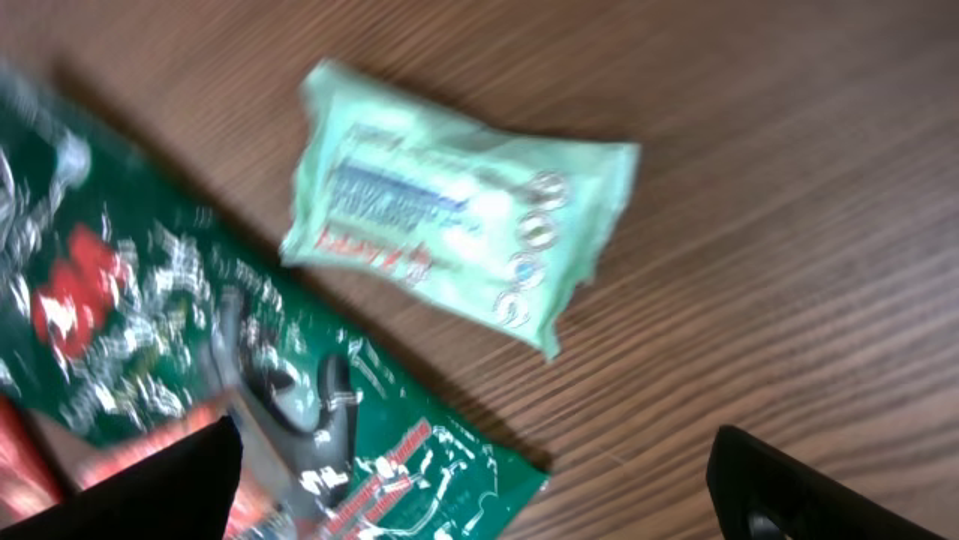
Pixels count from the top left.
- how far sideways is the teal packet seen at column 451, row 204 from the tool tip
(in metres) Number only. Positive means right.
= -0.009
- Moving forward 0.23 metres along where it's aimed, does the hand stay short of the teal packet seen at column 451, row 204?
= no
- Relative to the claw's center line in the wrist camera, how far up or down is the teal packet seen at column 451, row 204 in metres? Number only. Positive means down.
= -0.020
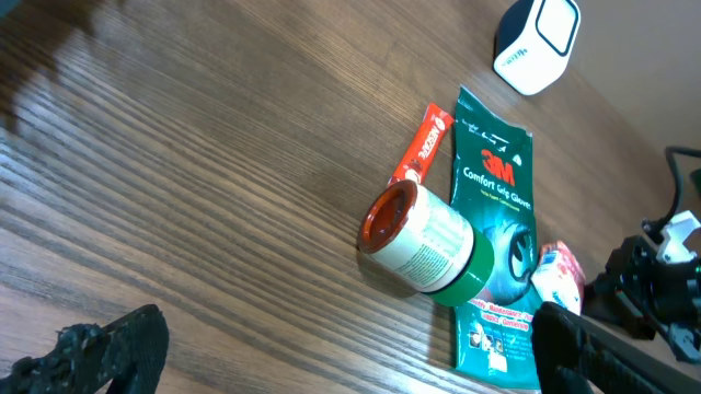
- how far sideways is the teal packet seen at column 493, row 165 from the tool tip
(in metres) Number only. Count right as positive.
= 0.155
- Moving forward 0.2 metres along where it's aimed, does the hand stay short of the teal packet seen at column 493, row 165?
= yes
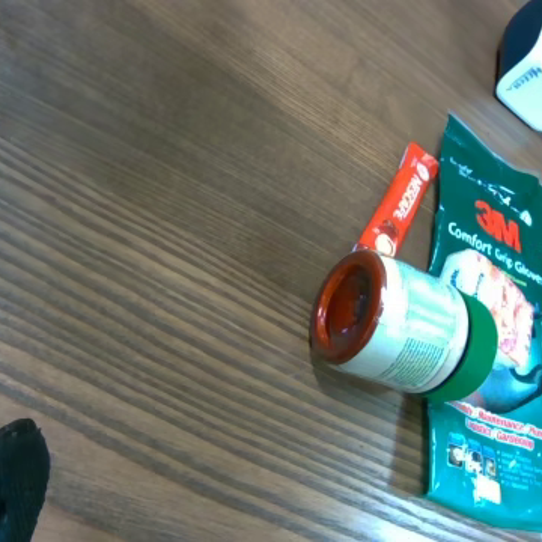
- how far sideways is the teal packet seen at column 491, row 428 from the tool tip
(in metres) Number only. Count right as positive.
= 0.125
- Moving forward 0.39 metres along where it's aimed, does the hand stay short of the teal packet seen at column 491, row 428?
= no
